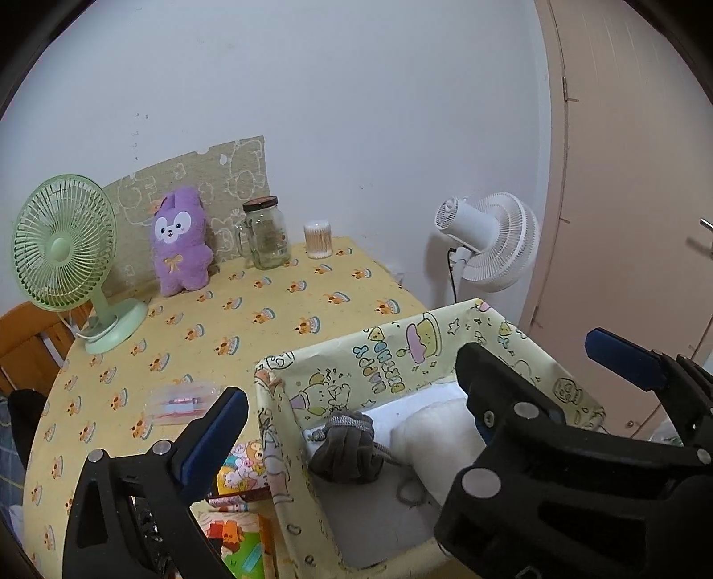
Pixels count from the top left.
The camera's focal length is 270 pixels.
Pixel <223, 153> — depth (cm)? 48.1 cm
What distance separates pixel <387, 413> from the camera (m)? 0.236 m
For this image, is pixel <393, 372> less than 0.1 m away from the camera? Nope
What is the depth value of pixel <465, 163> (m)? 0.718 m
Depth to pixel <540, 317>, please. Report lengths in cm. 111.0 cm
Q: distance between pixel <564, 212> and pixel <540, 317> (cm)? 51.9 cm
